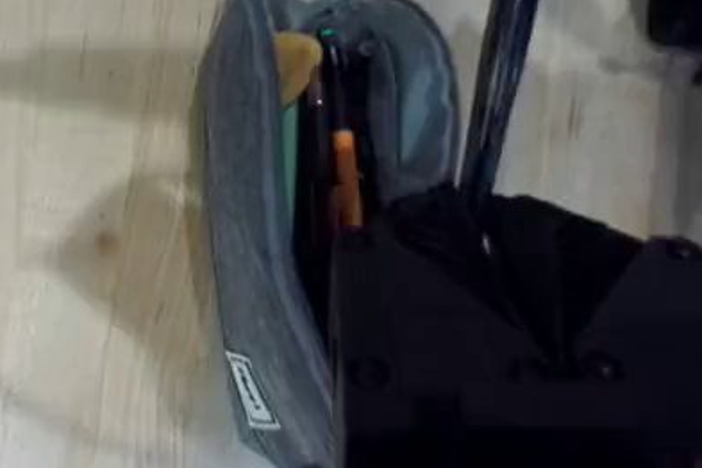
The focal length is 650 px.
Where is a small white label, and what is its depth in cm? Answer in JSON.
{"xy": [261, 420], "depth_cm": 29.3}
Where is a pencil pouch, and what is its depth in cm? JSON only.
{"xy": [274, 336], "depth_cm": 27.0}
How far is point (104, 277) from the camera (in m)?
0.320
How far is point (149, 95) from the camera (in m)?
0.328
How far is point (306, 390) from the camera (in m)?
0.263
